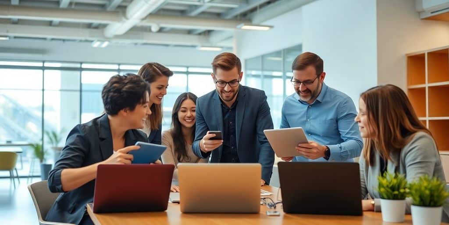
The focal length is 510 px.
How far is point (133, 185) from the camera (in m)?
2.395
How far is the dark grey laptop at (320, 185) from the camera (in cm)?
232.4
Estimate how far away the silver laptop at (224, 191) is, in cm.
237.1
